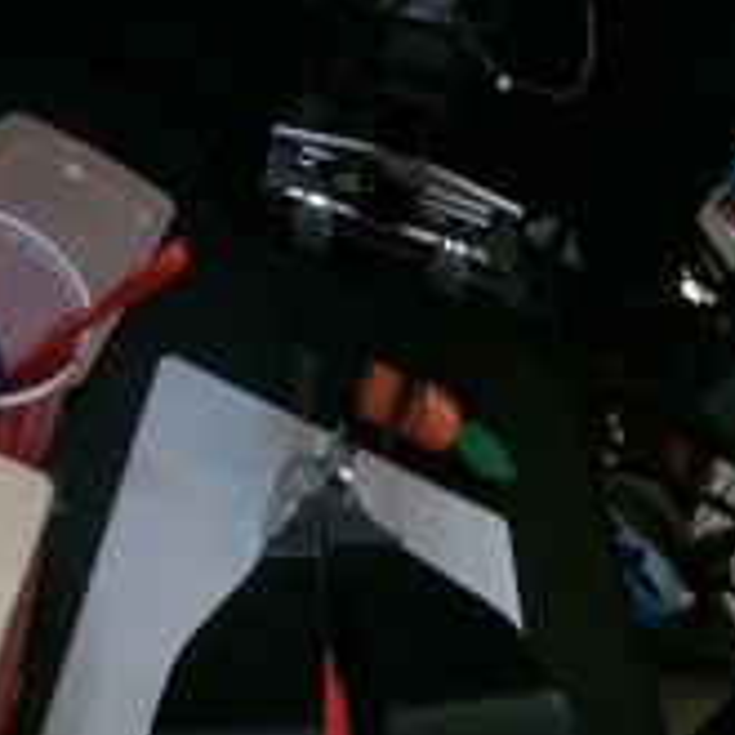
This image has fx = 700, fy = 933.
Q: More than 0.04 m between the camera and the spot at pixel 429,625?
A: yes
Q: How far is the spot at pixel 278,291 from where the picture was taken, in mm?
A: roughly 559 mm
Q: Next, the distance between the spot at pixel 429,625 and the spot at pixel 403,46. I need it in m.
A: roughly 0.294 m
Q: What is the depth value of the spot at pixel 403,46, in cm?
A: roughly 34.8 cm
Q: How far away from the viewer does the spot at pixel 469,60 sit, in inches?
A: roughly 13.8 in
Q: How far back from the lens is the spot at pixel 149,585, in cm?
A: roughly 34.3 cm
